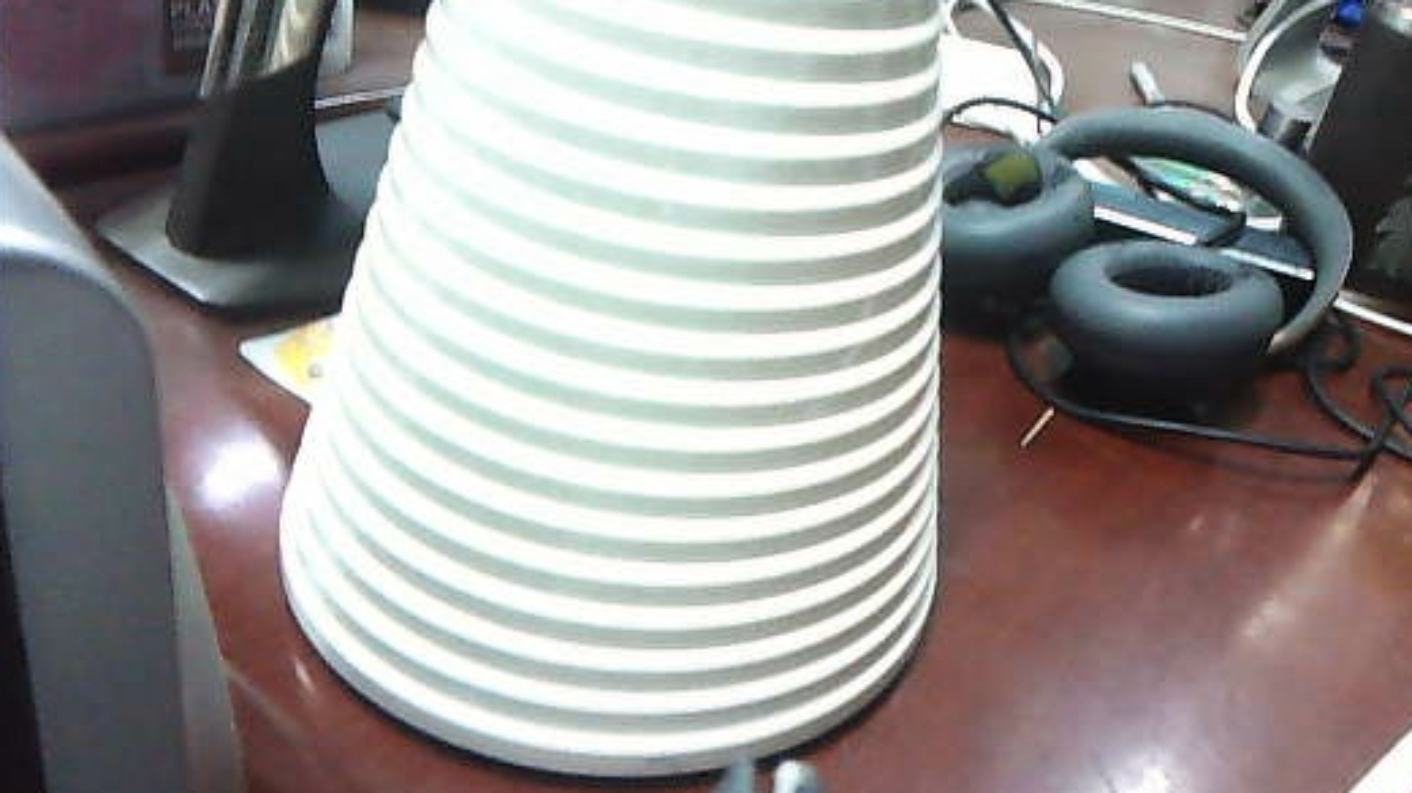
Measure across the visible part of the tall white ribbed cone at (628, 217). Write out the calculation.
Physical span ≈ 12.5 cm
Edges: (369, 213), (937, 222)
Span in the image = √((937 - 369)² + (222 - 213)²) = 568 px
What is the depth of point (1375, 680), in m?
0.35
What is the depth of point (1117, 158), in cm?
61.6
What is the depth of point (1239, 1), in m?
1.23
